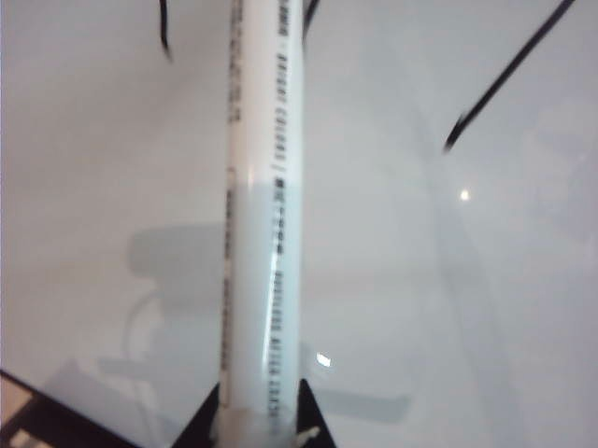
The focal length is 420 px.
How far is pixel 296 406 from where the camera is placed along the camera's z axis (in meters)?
0.081

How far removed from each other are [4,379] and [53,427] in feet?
0.272

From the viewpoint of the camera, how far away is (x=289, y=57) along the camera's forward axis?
8.3 cm

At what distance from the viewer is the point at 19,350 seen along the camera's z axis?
41.8cm

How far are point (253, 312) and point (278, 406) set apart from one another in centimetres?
1.8

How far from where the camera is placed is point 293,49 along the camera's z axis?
0.084 m

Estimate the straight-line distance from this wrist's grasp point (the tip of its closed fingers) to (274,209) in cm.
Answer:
4.3

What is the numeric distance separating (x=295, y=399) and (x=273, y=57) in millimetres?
66

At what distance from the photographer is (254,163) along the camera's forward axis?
79 mm

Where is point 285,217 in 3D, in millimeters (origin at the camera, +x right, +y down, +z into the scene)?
(-4, -1, 81)

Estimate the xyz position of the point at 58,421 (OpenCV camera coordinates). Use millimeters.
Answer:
(-244, 197, 422)

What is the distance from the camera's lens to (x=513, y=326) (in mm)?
334

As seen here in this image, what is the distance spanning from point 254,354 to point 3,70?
0.537 meters

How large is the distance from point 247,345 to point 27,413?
0.470 meters

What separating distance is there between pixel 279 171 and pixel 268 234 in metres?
0.012

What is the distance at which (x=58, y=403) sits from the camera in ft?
1.412

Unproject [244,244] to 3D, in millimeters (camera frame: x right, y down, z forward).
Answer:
(-11, 4, 79)

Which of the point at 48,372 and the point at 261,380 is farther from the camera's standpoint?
the point at 48,372

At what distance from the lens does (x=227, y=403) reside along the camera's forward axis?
77 mm

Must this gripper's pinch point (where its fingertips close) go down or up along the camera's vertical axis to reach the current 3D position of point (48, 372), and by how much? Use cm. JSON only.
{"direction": "down", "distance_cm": 10.8}

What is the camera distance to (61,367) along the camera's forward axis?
40.9 cm

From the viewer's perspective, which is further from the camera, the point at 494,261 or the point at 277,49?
the point at 494,261

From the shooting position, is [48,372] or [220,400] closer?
[220,400]

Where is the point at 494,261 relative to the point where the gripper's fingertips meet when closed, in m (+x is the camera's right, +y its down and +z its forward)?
(0.161, -0.006, 0.245)
